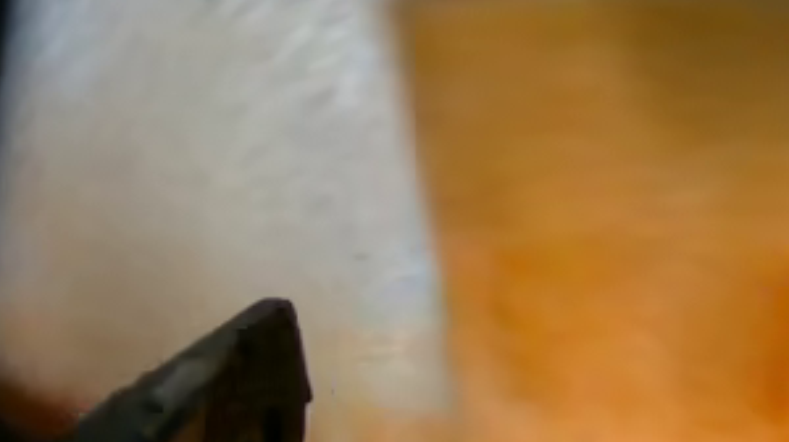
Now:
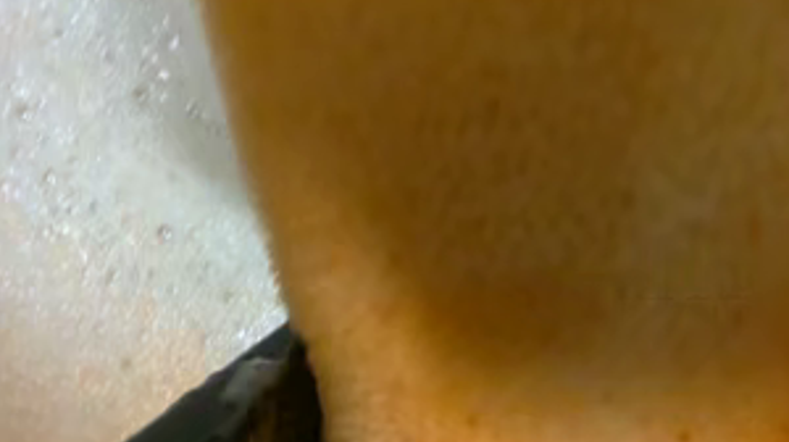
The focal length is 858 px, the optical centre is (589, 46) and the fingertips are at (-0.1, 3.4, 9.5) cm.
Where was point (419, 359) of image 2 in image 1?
[518, 295]
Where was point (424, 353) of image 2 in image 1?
[521, 292]
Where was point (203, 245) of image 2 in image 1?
[363, 212]
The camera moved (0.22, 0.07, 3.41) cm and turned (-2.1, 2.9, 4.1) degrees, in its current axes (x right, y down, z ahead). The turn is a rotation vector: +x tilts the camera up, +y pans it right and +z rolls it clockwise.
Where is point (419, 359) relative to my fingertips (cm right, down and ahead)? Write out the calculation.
Same point in image 1: (518, 295)
Lens distortion: small
Without the rotation = (518, 295) rotated by (2.1, -2.9, -4.1) degrees = (492, 268)
Parallax in y = 268 - 359 = -91 px
Pixels from centre = 268 - 46 = 222 px
Depth = (focal length · move down - pixels from centre · move ahead) / parallax = (858 · 0.07 - 222 · 3.41) / (-91) = (60.06 - 757.02) / (-91) = -696.96 / (-91) = 7.7 cm
Right of the camera = (x - centre x) · depth / focal length = (419 - 589) · 7.7 / 858 = -1.5 cm
Down from the camera = (y - centre y) · depth / focal length = (359 - 46) · 7.7 / 858 = 2.8 cm
From the fingertips = (right, down, depth) - fingertips = (-1.5, 2.8, 7.7) - (-0.1, 3.4, 9.5) = (-1.4, -0.6, -1.8) cm
Between the fingers? maybe
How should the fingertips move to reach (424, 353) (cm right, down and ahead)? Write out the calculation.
Same point in image 1: (521, 292)
Lens distortion: small
Without the rotation = (521, 292) rotated by (2.1, -2.9, -4.1) degrees = (495, 265)
Parallax in y = 265 - 353 = -88 px
Pixels from centre = 265 - 46 = 219 px
Depth = (focal length · move down - pixels from centre · move ahead) / parallax = (858 · 0.07 - 219 · 3.41) / (-88) = (60.06 - 746.79) / (-88) = -686.73 / (-88) = 7.8 cm
Right of the camera = (x - centre x) · depth / focal length = (424 - 589) · 7.8 / 858 = -1.5 cm
Down from the camera = (y - centre y) · depth / focal length = (353 - 46) · 7.8 / 858 = 2.8 cm
From the fingertips = (right, down, depth) - fingertips = (-1.5, 2.8, 7.8) - (-0.1, 3.4, 9.5) = (-1.4, -0.6, -1.7) cm
Between the fingers? maybe
